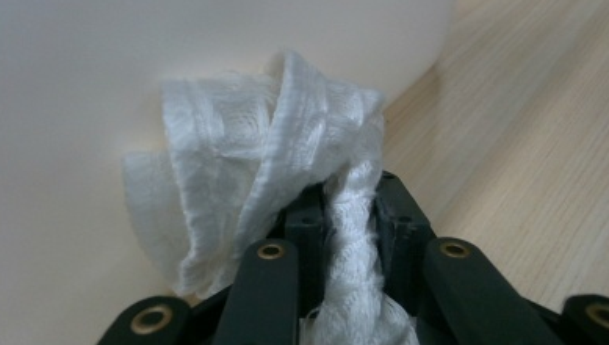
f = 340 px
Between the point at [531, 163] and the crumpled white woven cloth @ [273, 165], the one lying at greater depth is the point at [531, 163].
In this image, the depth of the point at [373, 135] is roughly 93 millimetres.
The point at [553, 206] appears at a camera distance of 128 millimetres.
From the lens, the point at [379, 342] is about 70 millimetres away.
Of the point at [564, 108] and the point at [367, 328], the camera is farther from the point at [564, 108].
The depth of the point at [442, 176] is 144 millimetres.
